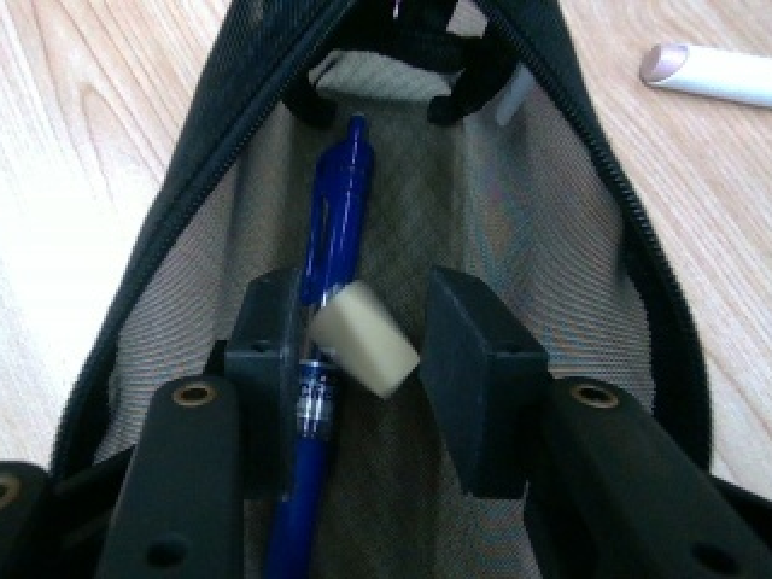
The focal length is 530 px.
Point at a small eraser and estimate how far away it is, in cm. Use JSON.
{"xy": [355, 331], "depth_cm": 13.0}
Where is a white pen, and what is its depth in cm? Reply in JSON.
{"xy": [715, 73], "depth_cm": 15.5}
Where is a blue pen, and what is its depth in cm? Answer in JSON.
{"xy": [343, 162], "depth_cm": 15.4}
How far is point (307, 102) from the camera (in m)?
0.158
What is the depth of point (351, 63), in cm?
16.7
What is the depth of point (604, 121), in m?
0.164
